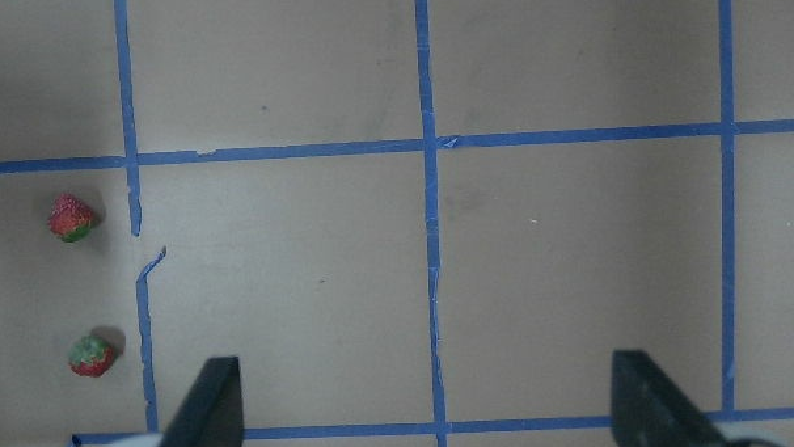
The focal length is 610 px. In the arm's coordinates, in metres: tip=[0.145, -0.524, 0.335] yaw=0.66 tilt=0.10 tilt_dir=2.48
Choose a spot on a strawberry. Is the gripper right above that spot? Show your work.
Strawberry: at (74, 219)
Where the gripper would land: (407, 215)
Offset right in the image ≈ -0.269 m
Offset up in the image ≈ 0.004 m
Image right, in the arm's axes = (cos(yaw), sin(yaw)) = (cos(0.66), sin(0.66)) = (0.790, 0.613)
Image up, in the arm's axes = (-sin(yaw), cos(yaw)) = (-0.613, 0.790)
Move = offset right * image right + offset up * image up = -0.269 * (0.790, 0.613) + 0.004 * (-0.613, 0.790) = (-0.215, -0.162) m
Target = tip + move = (0.145, -0.524) + (-0.215, -0.162) = (-0.070, -0.686) m
Length of the move = sqrt((-0.215)^2 + (-0.162)^2) = 0.269 m
Lined up (within 0.02 m)? 0.269 >= 0.02, so no
